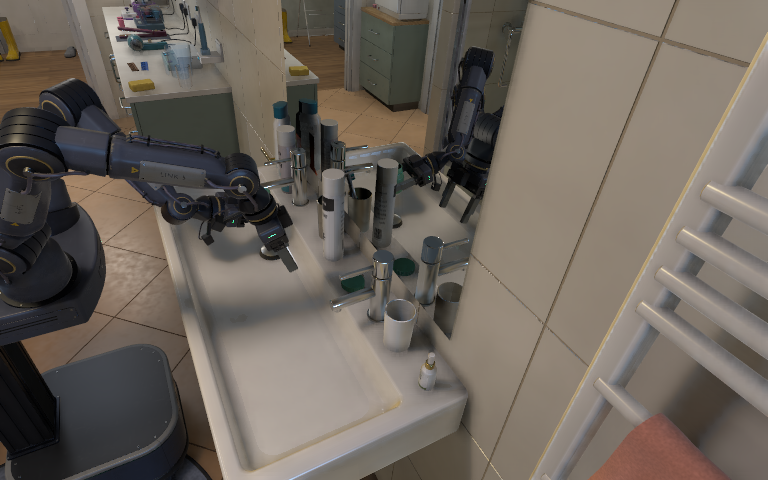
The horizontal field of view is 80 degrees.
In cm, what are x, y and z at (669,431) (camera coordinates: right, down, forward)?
(25.8, 17.3, 41.5)

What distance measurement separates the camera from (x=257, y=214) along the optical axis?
89.1 centimetres

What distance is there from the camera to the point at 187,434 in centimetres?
164.2

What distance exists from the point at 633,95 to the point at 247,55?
1.690 meters

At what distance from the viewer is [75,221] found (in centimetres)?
127.4

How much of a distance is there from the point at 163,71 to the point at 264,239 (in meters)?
1.932

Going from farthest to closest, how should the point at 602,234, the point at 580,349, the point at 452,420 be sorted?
the point at 452,420 > the point at 580,349 > the point at 602,234

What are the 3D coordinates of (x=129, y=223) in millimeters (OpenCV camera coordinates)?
(-1517, -98, 2745)

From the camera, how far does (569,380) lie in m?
0.658

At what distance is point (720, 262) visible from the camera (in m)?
0.335

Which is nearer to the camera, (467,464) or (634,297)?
(634,297)

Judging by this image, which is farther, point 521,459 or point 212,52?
point 212,52

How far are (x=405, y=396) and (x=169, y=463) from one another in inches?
41.93

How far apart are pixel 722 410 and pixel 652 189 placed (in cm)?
23.7

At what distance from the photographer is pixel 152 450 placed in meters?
1.430

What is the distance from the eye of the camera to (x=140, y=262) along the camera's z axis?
247.7 centimetres

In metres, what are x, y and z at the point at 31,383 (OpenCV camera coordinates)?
(-1.036, 0.422, 1.353)

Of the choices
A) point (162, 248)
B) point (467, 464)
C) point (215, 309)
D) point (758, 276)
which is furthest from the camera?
point (162, 248)

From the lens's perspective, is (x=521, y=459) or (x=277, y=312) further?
(x=277, y=312)

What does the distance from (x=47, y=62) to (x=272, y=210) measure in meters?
5.470

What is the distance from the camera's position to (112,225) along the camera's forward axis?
2.717 meters

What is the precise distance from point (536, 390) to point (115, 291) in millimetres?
2224

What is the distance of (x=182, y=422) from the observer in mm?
1602
